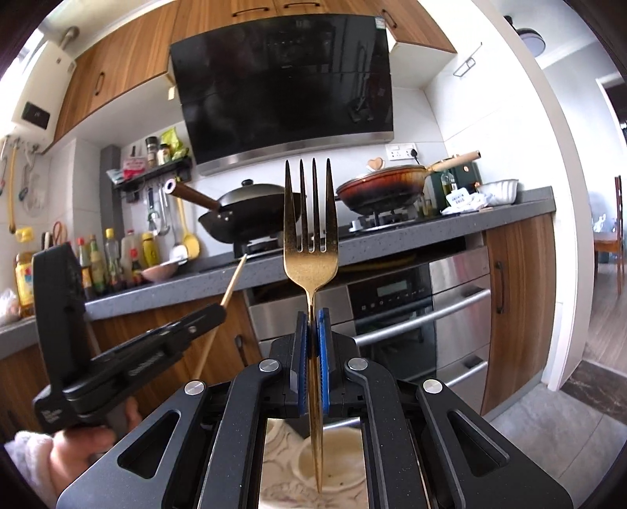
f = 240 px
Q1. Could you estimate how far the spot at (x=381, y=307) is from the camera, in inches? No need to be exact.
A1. about 19in

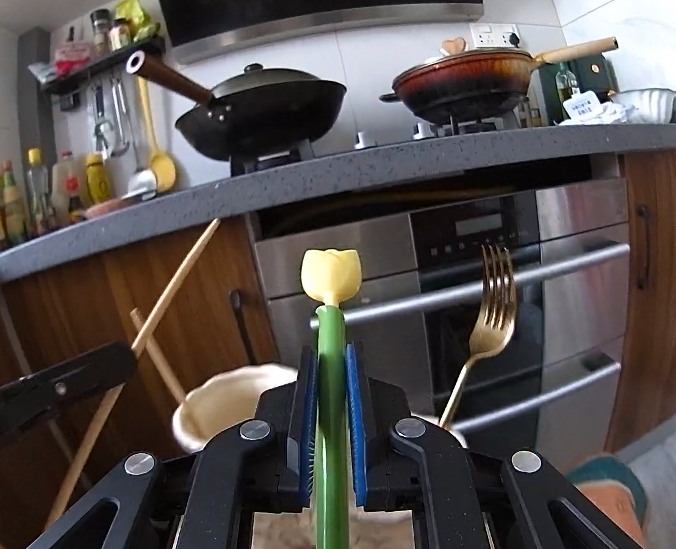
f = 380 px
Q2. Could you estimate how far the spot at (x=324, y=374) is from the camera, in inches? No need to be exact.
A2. about 5in

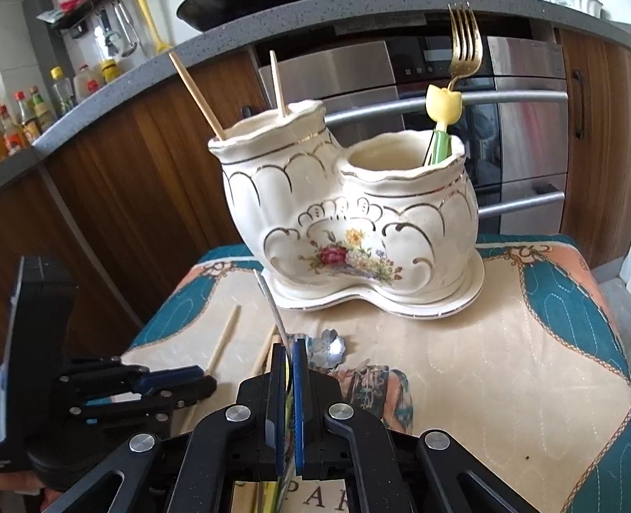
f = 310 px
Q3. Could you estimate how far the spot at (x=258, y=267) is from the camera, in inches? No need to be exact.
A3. about 13in

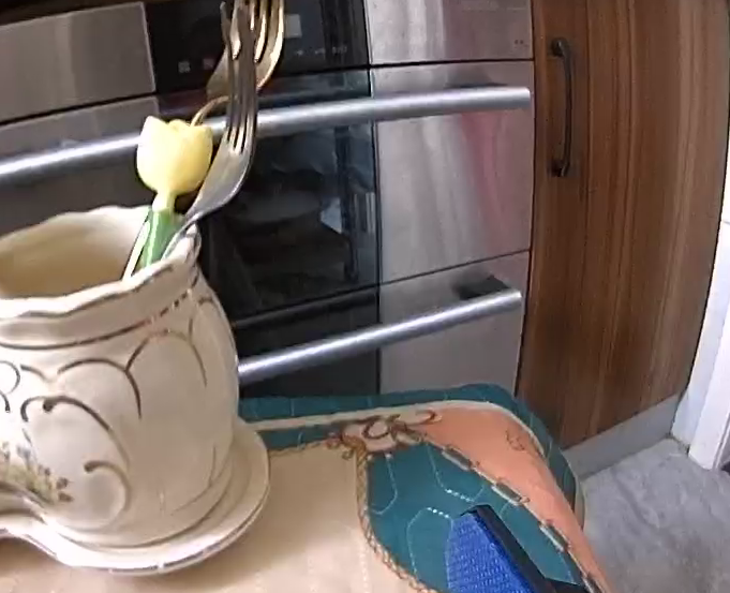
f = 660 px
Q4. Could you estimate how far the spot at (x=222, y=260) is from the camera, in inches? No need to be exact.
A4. about 22in

